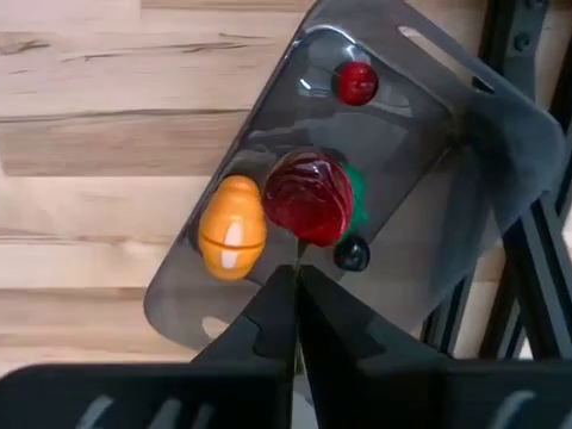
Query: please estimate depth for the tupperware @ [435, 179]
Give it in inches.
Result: 10.8 in
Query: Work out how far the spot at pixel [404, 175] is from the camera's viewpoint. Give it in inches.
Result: 10.7 in
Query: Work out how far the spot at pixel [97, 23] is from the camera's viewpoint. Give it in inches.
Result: 8.5 in
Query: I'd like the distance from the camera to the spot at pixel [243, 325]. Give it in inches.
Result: 2.7 in
